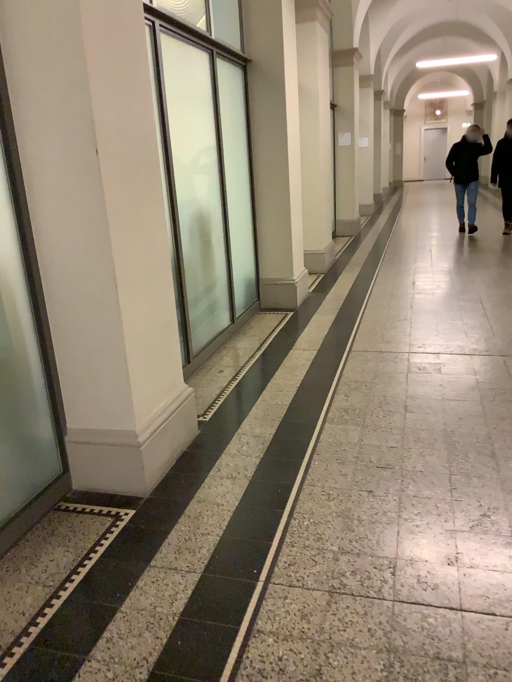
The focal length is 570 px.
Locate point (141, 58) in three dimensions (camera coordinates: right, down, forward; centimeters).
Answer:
(-47, -114, 235)

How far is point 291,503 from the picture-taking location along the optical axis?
230cm

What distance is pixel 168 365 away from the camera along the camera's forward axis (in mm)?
2664

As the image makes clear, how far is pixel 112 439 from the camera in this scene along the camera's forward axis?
241 centimetres

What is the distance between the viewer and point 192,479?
8.32 ft

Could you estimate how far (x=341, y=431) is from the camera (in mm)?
2896

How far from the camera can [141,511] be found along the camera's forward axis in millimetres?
2320

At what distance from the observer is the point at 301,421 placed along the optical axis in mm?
3045

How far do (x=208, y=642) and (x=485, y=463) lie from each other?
1450 mm

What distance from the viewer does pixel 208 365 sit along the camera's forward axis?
3869 millimetres

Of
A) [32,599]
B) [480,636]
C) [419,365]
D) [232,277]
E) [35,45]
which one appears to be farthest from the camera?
[232,277]

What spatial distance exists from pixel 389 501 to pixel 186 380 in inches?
62.6

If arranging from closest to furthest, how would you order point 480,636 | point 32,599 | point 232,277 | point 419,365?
1. point 480,636
2. point 32,599
3. point 419,365
4. point 232,277

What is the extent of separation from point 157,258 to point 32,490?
110cm

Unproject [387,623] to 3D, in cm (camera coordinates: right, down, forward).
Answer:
(39, 86, 169)

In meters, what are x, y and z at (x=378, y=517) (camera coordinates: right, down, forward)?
(0.48, 0.70, 2.18)

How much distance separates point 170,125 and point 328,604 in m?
2.87

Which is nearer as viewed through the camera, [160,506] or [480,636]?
[480,636]

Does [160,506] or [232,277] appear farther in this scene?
[232,277]

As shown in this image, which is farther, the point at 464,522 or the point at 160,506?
the point at 160,506

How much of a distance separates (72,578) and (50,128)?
1608mm

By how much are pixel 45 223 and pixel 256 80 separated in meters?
3.36

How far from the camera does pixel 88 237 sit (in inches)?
86.0
